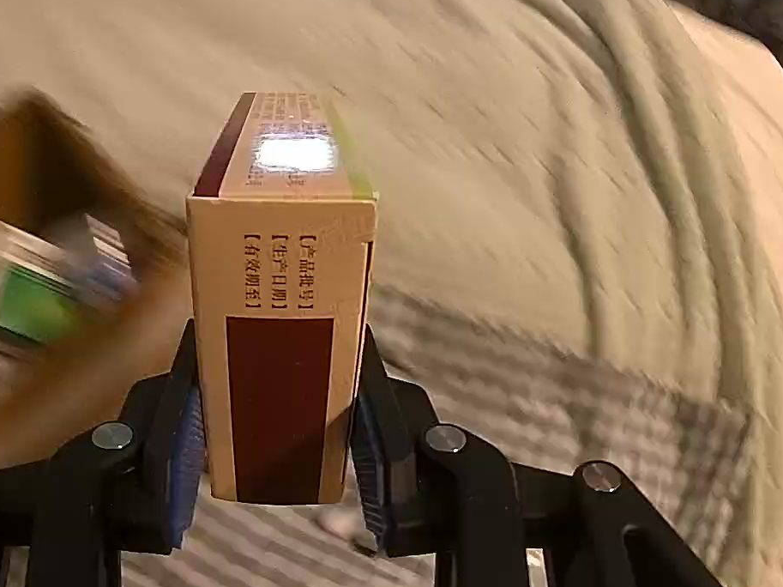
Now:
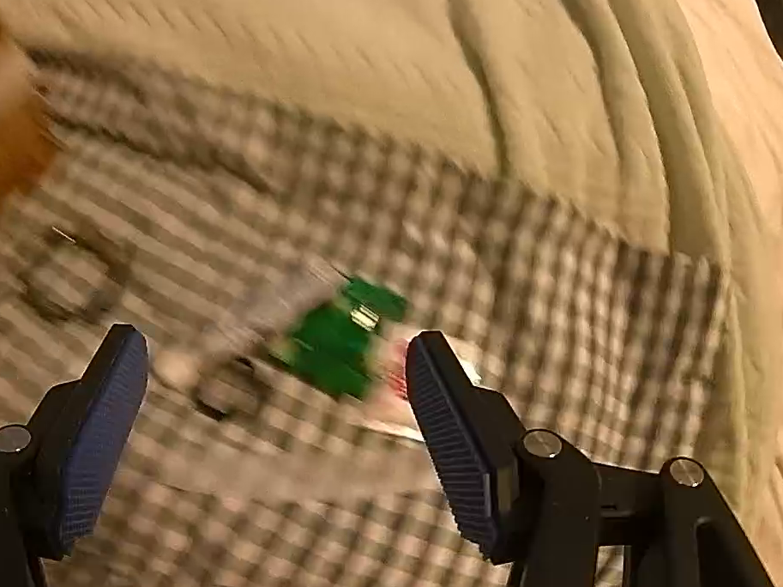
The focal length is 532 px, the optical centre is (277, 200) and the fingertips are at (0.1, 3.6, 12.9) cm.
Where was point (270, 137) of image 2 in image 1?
[412, 329]
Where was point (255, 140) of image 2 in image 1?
[400, 331]
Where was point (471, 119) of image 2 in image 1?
[570, 304]
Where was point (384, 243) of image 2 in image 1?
[498, 411]
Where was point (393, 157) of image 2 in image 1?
[509, 344]
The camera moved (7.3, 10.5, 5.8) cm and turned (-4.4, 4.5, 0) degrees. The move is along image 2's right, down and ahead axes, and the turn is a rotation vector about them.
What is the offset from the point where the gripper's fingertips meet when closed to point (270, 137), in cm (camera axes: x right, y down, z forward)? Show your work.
Match in image 1: (412, 329)
Lens distortion: small
With the camera's turn undone = (412, 329) rotated by (4.4, -4.5, 0) degrees = (367, 285)
Disparity in y = 285 - 137 = 148 px
Pixels from centre = 285 - 200 = 85 px
Depth = (focal length · move down - pixels from centre · move ahead) / disparity = (532 · 10.5 - 85 · 5.8) / 148 = (5586 - 493) / 148 = 5093 / 148 = 34.4 cm
Right of the camera = (x - centre x) · depth / focal length = (270 - 277) · 34.4 / 532 = -0.5 cm
Down from the camera = (y - centre y) · depth / focal length = (137 - 200) · 34.4 / 532 = -4.1 cm
Offset = (right, down, depth) - fingertips = (-0.5, -4.1, 34.4) - (0.1, 3.6, 12.9) = (-0.6, -7.7, 21.5) cm
Is that point where the fingertips would close? no
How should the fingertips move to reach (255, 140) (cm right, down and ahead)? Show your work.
Match in image 1: (400, 331)
Lens distortion: small
With the camera's turn undone = (400, 331) rotated by (4.4, -4.5, 0) degrees = (355, 287)
Disparity in y = 287 - 140 = 147 px
Pixels from centre = 287 - 200 = 87 px
Depth = (focal length · move down - pixels from centre · move ahead) / disparity = (532 · 10.5 - 87 · 5.8) / 147 = (5586 - 504.6) / 147 = 5081.4 / 147 = 34.6 cm
Right of the camera = (x - centre x) · depth / focal length = (255 - 277) · 34.6 / 532 = -1.4 cm
Down from the camera = (y - centre y) · depth / focal length = (140 - 200) · 34.6 / 532 = -3.9 cm
Offset = (right, down, depth) - fingertips = (-1.4, -3.9, 34.6) - (0.1, 3.6, 12.9) = (-1.5, -7.5, 21.7) cm
Is that point where the fingertips would close? no
